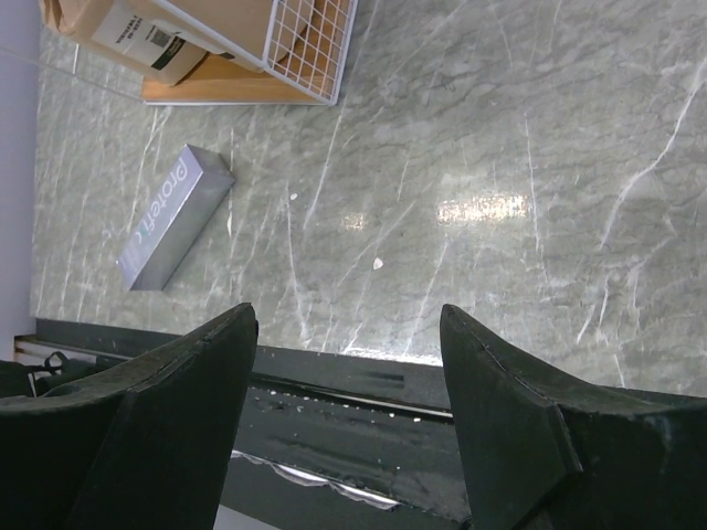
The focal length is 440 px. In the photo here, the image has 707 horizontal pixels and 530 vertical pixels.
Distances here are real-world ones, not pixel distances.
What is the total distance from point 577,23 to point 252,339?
0.27 meters

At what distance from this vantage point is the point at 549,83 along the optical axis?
26.8 centimetres

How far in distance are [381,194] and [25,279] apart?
27.97 inches

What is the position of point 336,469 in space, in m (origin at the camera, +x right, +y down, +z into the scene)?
(-0.021, 0.164, 0.343)

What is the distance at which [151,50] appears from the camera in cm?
40.7

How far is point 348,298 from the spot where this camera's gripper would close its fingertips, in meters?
0.20

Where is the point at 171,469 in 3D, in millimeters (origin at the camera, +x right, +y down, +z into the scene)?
(-38, 41, 85)

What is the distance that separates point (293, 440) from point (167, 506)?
306 mm

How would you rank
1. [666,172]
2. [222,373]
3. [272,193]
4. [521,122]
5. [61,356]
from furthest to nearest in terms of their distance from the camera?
[61,356], [272,193], [521,122], [666,172], [222,373]

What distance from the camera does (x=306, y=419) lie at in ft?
1.20

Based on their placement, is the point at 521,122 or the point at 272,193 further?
the point at 272,193

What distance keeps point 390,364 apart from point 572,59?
0.23m

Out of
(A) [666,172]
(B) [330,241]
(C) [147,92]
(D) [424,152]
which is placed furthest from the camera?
(C) [147,92]

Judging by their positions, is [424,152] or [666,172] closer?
[666,172]

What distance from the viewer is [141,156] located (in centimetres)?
53.1

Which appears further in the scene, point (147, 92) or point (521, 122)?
point (147, 92)

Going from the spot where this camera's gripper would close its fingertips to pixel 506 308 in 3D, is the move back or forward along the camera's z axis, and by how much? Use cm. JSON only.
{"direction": "forward", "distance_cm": 12.8}

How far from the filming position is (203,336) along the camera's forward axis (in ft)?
0.36

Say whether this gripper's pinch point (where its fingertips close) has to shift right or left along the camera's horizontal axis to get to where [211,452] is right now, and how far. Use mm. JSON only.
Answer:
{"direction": "left", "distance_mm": 32}

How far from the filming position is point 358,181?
34.6 centimetres

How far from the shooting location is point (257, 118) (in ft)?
1.36

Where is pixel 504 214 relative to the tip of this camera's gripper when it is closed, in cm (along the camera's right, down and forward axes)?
(9.7, -5.0, 13.1)

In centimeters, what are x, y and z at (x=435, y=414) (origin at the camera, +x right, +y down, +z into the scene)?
(5.1, 10.6, 30.3)

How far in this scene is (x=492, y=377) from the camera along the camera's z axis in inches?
3.47

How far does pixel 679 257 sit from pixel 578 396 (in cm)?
20.6

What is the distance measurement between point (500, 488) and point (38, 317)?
2.709ft

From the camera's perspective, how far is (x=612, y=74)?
9.78 inches
